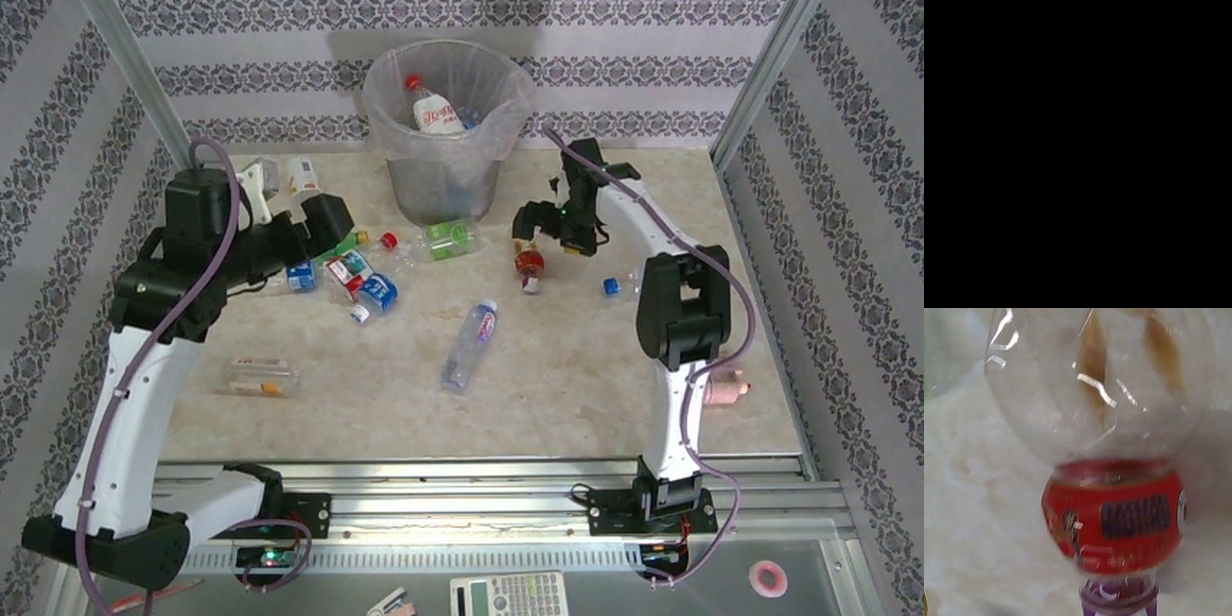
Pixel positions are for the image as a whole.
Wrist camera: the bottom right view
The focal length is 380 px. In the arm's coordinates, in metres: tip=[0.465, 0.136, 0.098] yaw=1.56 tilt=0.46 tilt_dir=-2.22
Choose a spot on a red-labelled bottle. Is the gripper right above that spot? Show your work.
Red-labelled bottle: pixel (1112, 515)
Going straight down, the gripper lands at: (1149, 537)
Offset right in the picture ≈ -0.011 m
Offset up in the picture ≈ 0.008 m
Picture right, in the arm's axes = (cos(yaw), sin(yaw)) = (cos(1.56), sin(1.56)) = (0.011, 1.000)
Picture up, in the arm's axes = (-sin(yaw), cos(yaw)) = (-1.000, 0.011)
Move = offset right × picture right + offset up × picture up = -0.011 × (0.011, 1.000) + 0.008 × (-1.000, 0.011) = (-0.008, -0.011) m
Goal = tip + move = (0.465, 0.136) + (-0.008, -0.011) = (0.457, 0.125) m
Length of the move = √((-0.008)² + (-0.011)²) = 0.014 m
Lined up (within 0.02 m)? 0.014 < 0.02, so yes
